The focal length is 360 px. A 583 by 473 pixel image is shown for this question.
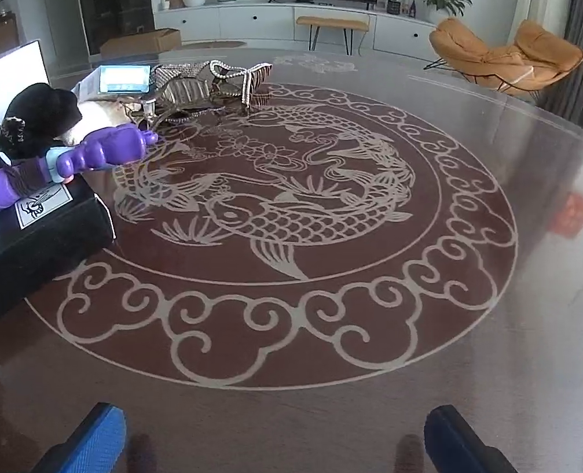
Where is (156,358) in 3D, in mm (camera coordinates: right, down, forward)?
(-52, 46, 125)

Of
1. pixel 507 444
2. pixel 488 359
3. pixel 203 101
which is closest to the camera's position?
pixel 507 444

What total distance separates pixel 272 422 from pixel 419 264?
0.104 metres

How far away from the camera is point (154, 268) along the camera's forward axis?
15.9 cm

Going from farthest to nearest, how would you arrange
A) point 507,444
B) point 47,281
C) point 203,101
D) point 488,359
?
1. point 203,101
2. point 47,281
3. point 488,359
4. point 507,444

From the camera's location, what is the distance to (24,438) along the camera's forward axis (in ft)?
0.304

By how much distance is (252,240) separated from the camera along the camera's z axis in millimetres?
174

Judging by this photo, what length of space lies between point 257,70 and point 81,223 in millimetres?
238

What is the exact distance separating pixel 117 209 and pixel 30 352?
0.324 feet

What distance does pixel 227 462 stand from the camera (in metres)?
0.097

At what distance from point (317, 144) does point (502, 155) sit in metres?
0.171

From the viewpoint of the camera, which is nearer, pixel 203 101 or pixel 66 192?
pixel 66 192

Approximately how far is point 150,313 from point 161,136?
0.175 metres

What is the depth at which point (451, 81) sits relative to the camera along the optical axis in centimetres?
44.5

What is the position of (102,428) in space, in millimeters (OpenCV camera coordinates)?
(-56, 54, 83)

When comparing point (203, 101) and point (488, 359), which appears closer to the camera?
point (488, 359)

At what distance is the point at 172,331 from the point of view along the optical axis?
0.134 m

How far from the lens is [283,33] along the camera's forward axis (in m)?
2.365

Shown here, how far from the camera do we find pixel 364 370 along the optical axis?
0.125 meters

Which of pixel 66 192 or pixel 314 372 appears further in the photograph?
pixel 66 192

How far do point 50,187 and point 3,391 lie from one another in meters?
0.106

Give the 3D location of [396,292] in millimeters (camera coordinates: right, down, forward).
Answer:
(47, 24, 154)

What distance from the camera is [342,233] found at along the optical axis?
181 mm
